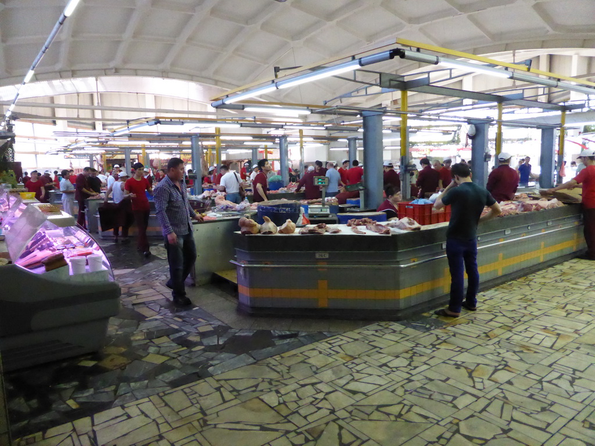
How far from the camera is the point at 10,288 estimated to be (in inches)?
146

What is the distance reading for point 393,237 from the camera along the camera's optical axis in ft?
15.8

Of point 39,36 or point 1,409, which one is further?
point 39,36

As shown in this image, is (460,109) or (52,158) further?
(52,158)

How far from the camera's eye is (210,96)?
23047mm

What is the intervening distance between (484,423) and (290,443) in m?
1.41

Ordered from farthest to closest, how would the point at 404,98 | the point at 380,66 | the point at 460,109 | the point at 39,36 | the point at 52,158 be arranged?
the point at 52,158 > the point at 380,66 > the point at 39,36 > the point at 460,109 > the point at 404,98

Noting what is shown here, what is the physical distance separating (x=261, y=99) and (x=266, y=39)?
599cm

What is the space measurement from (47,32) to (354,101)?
580 inches

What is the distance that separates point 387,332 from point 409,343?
35 centimetres

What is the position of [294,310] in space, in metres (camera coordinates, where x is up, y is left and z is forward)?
(-1.10, 0.03, 5.13)

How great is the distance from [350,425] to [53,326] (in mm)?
2910

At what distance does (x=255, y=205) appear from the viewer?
28.0 ft

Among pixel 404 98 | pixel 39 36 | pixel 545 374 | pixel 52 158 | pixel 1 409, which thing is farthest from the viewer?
pixel 52 158

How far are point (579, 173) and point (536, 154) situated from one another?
75.2 feet

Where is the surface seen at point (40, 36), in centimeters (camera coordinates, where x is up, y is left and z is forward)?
(679, 938, 1501)

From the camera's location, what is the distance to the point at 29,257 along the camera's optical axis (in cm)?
412

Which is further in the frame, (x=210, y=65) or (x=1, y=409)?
(x=210, y=65)

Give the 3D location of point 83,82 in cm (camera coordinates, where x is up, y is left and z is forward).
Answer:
(736, 1123, 2158)

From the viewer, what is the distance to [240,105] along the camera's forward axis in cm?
730

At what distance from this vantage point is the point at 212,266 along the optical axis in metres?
6.81

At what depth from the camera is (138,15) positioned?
14.9 m

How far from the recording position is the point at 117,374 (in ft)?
12.5
